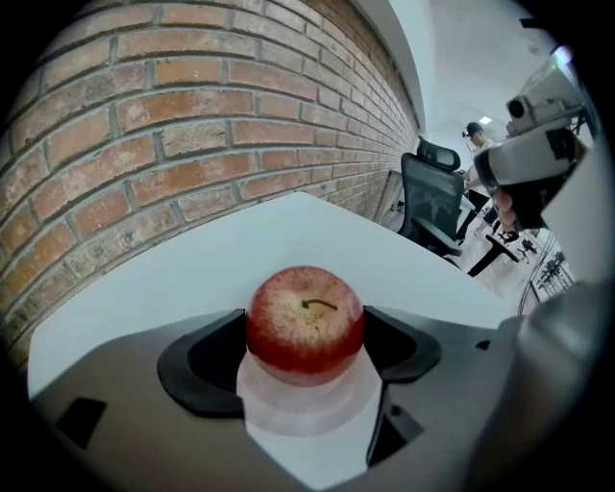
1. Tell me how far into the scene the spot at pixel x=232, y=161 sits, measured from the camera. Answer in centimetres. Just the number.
23.7
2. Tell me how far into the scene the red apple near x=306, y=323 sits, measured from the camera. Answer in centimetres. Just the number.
7.7
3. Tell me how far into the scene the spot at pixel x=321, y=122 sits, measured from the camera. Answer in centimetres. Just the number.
33.9
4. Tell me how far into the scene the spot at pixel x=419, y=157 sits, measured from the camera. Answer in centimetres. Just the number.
63.7
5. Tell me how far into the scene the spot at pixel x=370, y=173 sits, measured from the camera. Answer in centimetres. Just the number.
79.1
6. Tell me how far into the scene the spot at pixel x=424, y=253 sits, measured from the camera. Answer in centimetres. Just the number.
23.1
